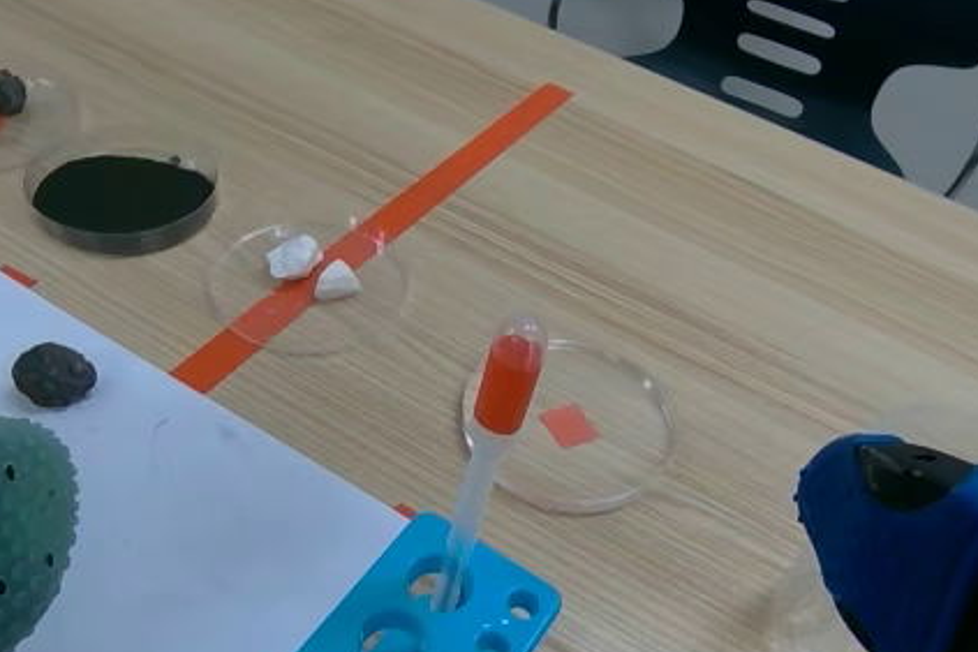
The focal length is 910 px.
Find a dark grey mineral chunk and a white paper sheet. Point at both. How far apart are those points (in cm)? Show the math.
Dark grey mineral chunk: at (56, 375), depth ≈ 35.5 cm
White paper sheet: at (220, 544), depth ≈ 33.5 cm
Difference across the image ≈ 9.7 cm
Depth difference = 35.5 − 33.5 = 2.0 cm
Distance = √(difference across the image² + depth difference²) = √(9.7² + 2.0²) = 9.9 cm
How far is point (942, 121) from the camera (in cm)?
163.0
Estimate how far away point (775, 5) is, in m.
1.089
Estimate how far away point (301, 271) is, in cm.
41.8
